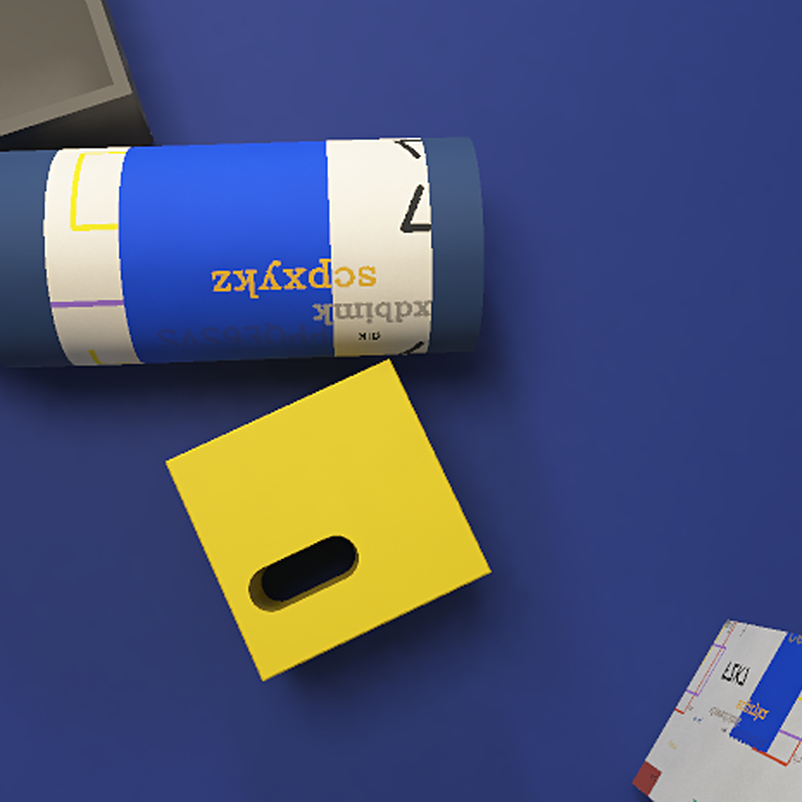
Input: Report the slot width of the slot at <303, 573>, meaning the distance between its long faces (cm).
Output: 1.3 centimeters.
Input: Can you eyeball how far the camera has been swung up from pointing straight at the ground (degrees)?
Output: 8 degrees.
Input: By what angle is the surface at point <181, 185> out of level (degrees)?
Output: 21 degrees.
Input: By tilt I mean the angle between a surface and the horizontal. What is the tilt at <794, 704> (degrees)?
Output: 90 degrees.
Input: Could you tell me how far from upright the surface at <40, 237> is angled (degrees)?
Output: 86 degrees.
